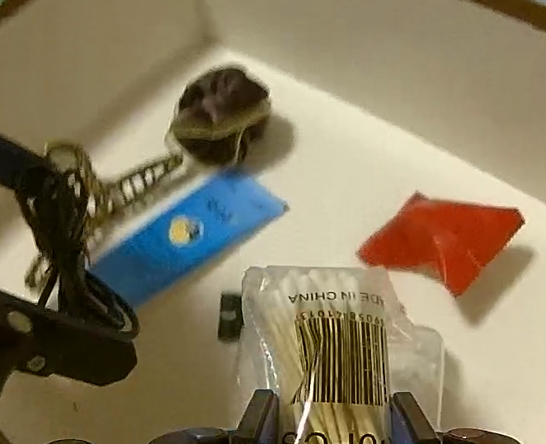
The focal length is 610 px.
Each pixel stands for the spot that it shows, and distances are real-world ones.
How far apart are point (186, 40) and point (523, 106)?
23.4cm

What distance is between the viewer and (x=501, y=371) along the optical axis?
0.251m

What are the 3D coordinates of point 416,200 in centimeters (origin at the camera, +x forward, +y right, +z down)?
(30.7, 7.3, -1.1)

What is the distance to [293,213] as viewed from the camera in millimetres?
318

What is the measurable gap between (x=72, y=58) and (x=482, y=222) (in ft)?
0.801

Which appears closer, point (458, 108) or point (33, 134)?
point (458, 108)

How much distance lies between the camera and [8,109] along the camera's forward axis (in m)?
0.321

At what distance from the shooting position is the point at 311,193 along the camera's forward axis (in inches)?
12.71

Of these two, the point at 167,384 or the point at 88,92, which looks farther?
the point at 88,92

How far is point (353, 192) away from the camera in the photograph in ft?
1.045

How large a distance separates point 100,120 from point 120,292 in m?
0.137

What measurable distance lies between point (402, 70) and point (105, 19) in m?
0.176

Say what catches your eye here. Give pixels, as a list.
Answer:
- clear cotton-swab bag [340, 348]

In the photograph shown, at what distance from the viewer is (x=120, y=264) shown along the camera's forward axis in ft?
0.973

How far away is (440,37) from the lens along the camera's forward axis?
0.871ft

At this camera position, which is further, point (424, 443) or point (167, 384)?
point (167, 384)

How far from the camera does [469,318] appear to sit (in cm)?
26.7

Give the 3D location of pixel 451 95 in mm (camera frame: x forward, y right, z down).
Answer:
(287, 86, -62)
